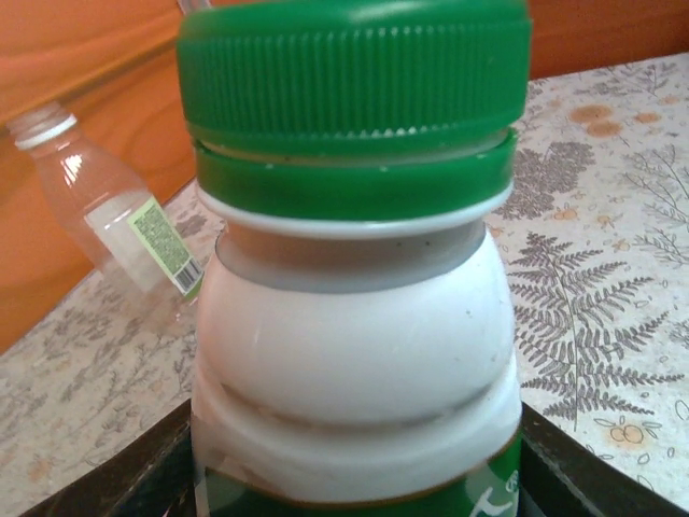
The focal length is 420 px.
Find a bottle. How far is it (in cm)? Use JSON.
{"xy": [99, 199], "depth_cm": 30.2}
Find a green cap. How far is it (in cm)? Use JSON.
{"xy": [287, 78], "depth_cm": 4.4}
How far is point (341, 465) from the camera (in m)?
0.053
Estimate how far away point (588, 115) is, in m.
0.434
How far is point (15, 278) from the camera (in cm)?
50.2
